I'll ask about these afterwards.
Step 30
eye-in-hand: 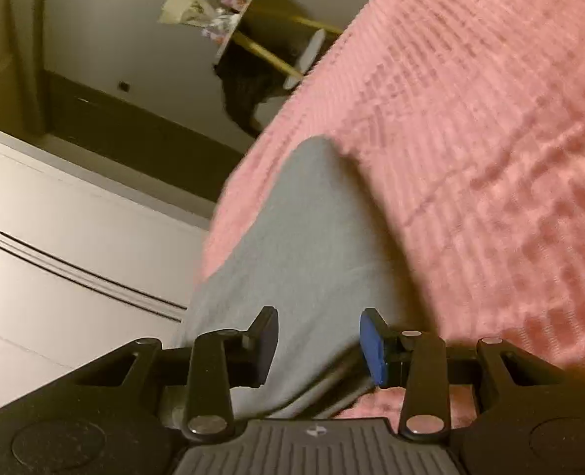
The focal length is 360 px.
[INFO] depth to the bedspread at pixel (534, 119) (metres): 0.172
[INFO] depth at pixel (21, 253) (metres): 1.397
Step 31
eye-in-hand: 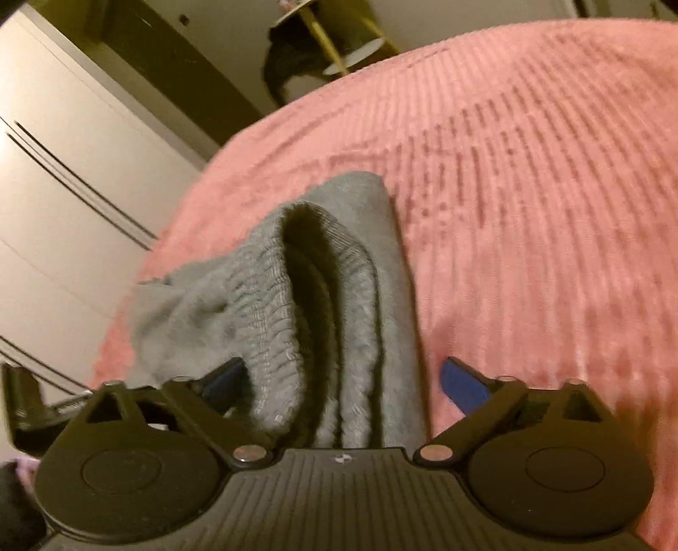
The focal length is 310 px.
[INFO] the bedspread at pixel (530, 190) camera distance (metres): 0.153
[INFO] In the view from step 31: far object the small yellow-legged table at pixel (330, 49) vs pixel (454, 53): small yellow-legged table at pixel (330, 49)
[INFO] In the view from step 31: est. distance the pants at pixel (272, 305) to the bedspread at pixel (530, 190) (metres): 0.152
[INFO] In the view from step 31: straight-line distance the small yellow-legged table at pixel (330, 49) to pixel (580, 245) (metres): 1.701
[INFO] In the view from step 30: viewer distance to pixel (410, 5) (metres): 0.365
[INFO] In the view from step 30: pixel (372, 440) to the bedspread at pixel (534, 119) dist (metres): 0.200
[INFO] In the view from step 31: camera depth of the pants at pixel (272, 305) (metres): 0.122
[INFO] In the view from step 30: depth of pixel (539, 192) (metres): 0.157
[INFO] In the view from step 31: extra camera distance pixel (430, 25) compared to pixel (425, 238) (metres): 1.100
